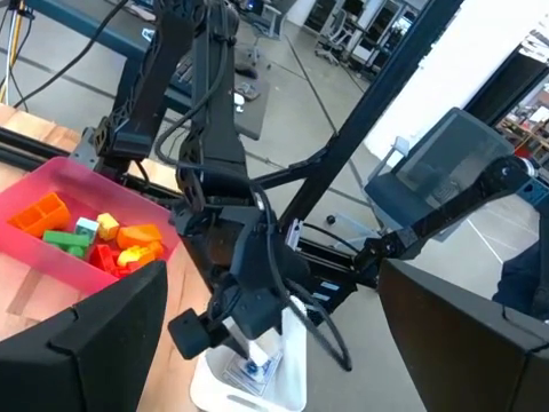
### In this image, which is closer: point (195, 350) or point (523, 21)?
point (195, 350)

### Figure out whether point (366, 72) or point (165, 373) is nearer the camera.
point (165, 373)

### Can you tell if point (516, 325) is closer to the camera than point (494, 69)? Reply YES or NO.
YES

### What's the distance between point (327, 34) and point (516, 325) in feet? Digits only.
20.6

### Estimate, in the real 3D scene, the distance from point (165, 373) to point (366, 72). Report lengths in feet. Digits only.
20.0

